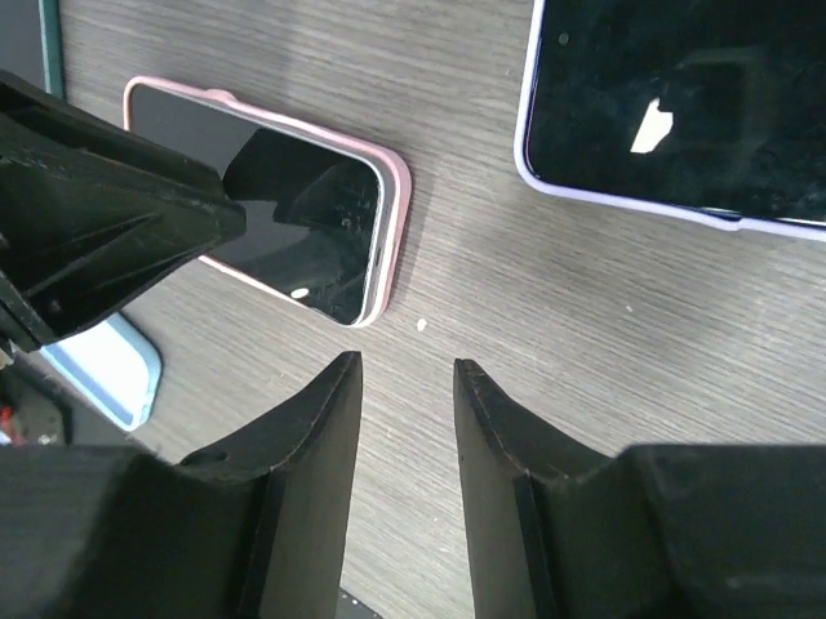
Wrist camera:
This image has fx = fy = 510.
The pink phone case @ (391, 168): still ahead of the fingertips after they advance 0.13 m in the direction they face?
no
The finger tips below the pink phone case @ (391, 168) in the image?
yes
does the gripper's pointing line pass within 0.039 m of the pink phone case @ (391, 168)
yes
